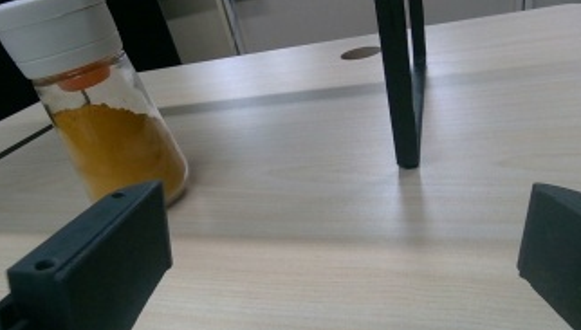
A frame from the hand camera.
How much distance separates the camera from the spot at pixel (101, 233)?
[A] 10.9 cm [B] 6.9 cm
B
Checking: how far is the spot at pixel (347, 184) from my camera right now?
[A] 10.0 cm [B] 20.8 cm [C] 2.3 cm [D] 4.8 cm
B
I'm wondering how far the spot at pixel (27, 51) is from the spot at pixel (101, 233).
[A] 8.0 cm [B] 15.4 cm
B
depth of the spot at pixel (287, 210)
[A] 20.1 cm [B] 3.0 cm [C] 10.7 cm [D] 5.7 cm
A
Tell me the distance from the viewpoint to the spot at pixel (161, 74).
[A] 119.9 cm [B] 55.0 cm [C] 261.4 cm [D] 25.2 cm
B
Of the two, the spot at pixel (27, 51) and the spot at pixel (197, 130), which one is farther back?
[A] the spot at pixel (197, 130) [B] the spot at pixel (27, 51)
A
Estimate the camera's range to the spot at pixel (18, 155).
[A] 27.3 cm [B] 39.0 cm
B
